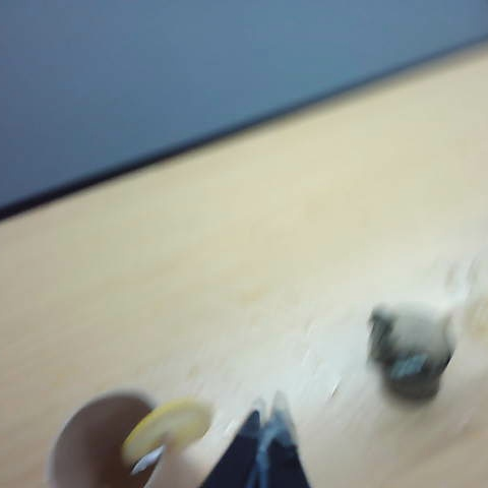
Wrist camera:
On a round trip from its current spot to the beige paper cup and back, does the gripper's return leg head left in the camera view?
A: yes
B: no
B
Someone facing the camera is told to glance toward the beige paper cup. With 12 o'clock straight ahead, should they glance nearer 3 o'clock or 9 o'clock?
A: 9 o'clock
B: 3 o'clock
B
